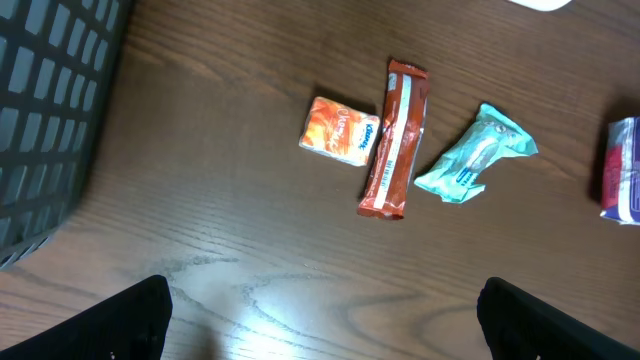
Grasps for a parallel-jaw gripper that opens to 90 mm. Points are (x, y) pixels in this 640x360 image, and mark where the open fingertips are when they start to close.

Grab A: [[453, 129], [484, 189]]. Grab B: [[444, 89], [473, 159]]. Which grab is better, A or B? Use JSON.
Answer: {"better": "A", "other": "finger_hits_object"}

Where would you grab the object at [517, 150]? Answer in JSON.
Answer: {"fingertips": [[450, 126], [483, 177]]}

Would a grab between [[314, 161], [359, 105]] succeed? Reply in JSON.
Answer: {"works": true}

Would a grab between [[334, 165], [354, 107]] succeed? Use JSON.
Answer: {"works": true}

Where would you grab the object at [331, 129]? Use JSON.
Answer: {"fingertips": [[326, 167], [347, 100]]}

